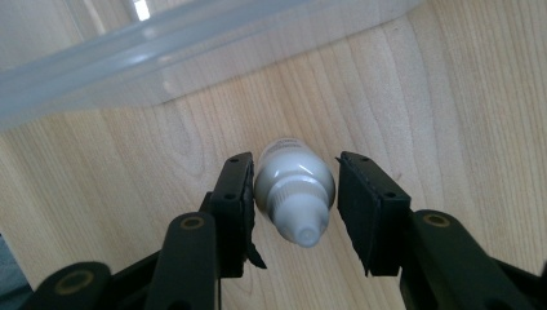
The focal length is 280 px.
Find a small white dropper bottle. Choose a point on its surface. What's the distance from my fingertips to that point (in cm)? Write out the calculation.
Where the fingertips would meet: at (295, 171), depth: about 11.2 cm
Small white dropper bottle: at (296, 187), depth: about 8.1 cm
Forward = object depth - fingertip depth = 8.1 - 11.2 = -3.1 cm
Right of the fingertips: about -0.2 cm
Down from the fingertips: about 0.3 cm
Straight-line distance = sqrt(forward^2 + right^2 + down^2) = sqrt((-3.1)^2 + (-0.2)^2 + 0.3^2) = 3.1 cm
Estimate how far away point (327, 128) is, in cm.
14.8
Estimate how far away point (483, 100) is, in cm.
14.6
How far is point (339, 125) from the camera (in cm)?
14.8
